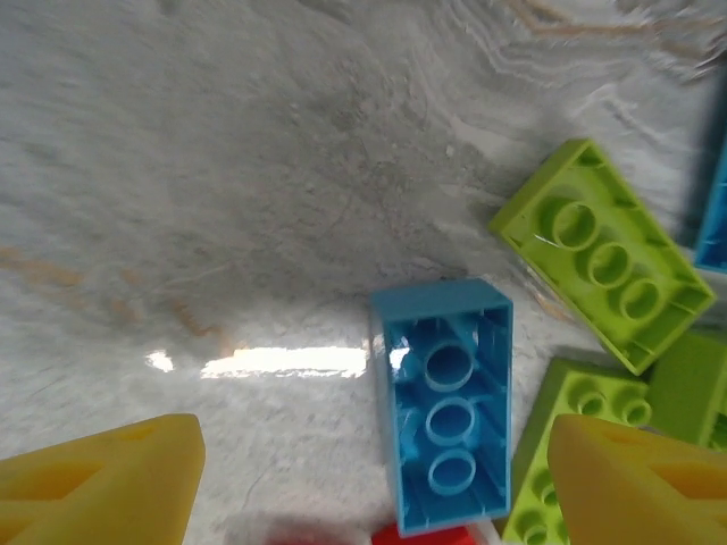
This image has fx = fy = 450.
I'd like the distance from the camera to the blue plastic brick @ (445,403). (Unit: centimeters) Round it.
About 11 cm from the camera.
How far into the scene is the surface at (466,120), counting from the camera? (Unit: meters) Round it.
About 0.11 m from the camera.
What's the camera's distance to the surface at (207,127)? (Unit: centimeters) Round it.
Approximately 11 cm.
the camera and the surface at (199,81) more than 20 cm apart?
No
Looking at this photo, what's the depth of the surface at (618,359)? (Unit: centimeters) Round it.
Its depth is about 14 cm.
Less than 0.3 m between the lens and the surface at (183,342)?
Yes
